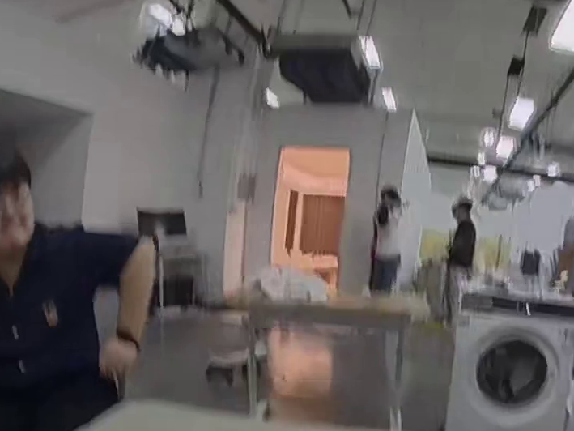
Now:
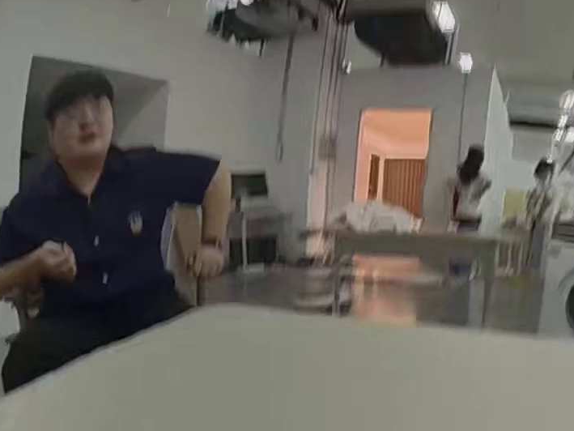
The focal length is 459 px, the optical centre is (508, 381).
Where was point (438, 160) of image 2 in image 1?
[356, 200]
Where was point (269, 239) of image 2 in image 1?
[186, 280]
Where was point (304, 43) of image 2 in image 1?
[229, 76]
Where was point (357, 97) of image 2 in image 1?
[278, 134]
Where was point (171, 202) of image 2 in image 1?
[92, 285]
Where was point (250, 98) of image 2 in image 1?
[172, 132]
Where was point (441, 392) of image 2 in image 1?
out of view
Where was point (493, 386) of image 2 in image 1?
out of view
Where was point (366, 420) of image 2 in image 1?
out of view
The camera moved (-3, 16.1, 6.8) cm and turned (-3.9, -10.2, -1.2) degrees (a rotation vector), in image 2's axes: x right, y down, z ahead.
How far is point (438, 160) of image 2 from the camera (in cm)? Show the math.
In image 1: (356, 200)
Lens distortion: too large to triangulate
Depth ~ 628.5 cm
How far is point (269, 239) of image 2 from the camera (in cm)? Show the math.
In image 1: (186, 280)
Lens distortion: too large to triangulate
Depth ~ 551.1 cm
